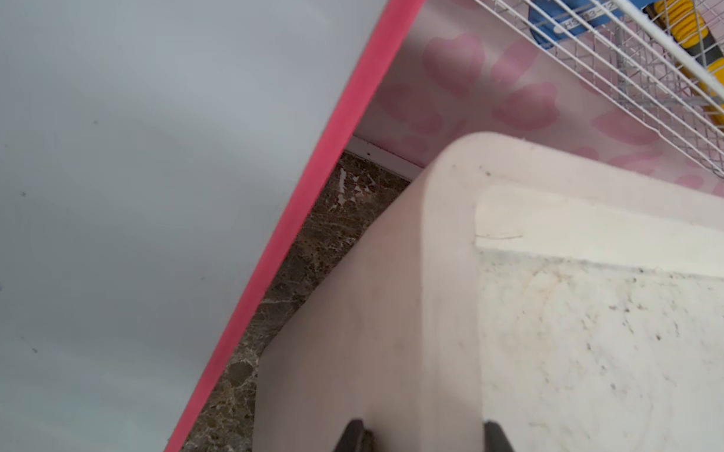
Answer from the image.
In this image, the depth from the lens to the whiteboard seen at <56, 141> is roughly 110 millimetres.
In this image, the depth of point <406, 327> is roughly 87 millimetres.
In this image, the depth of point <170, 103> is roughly 97 millimetres.
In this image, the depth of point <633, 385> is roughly 134 millimetres.
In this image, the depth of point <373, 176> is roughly 419 millimetres.
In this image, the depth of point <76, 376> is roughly 167 millimetres.
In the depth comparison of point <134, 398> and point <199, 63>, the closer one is point <199, 63>.
